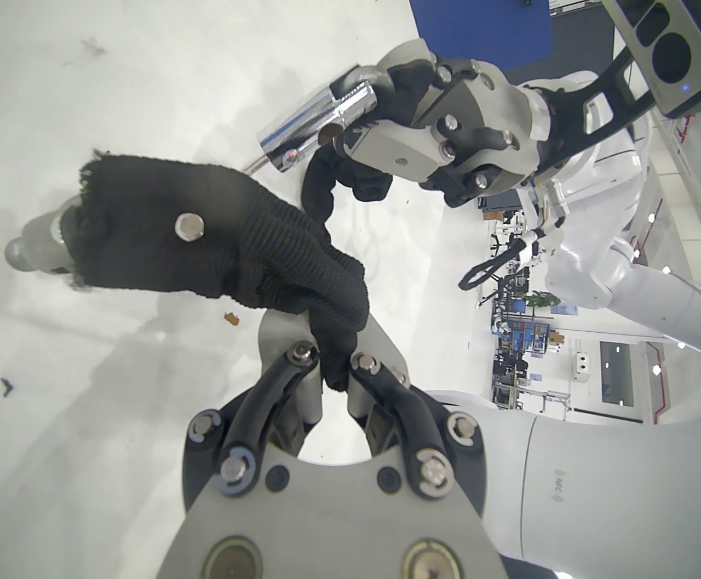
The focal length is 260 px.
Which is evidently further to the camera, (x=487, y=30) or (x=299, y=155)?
(x=487, y=30)

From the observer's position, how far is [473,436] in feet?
0.229

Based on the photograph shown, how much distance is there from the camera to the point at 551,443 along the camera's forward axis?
1.166 ft

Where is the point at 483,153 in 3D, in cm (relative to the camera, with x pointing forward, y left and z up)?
(13.1, -7.6, 7.2)

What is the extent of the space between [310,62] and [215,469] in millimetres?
263

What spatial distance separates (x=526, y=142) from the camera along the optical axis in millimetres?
146

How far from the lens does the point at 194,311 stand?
0.135 m

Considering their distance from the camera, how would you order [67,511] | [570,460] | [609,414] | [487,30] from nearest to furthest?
[67,511]
[570,460]
[487,30]
[609,414]

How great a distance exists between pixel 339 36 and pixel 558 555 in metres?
0.644

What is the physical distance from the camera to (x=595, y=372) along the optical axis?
177.84 inches

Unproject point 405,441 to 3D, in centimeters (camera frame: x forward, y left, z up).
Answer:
(6.5, -1.8, -3.7)

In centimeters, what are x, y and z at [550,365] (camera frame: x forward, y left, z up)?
(501.4, -427.5, -142.0)

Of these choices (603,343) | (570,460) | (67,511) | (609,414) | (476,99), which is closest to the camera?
(67,511)

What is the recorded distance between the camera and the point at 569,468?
320 millimetres

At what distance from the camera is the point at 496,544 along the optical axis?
1.123 feet

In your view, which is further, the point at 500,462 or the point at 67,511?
the point at 500,462

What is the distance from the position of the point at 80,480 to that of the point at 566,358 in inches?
266.67

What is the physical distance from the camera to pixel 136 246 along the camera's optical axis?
0.068m

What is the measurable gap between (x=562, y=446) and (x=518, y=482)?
0.080 metres

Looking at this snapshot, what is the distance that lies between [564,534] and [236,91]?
1.858ft

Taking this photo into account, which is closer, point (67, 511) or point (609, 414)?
point (67, 511)

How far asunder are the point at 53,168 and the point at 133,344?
75 millimetres

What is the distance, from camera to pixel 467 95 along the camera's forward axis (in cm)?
13.6
